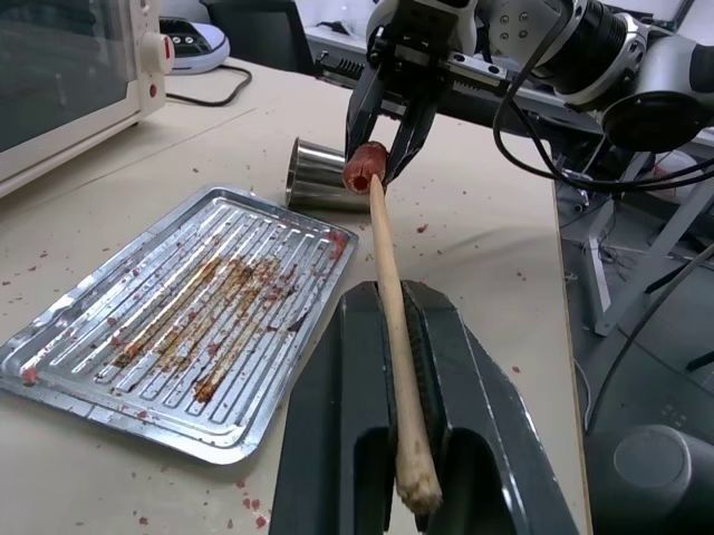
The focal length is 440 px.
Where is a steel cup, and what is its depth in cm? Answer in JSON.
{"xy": [318, 177], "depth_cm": 37.4}
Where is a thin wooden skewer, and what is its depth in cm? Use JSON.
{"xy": [393, 334], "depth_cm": 7.7}
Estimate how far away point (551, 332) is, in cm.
30.9
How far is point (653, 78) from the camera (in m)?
0.29
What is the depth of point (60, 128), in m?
0.35
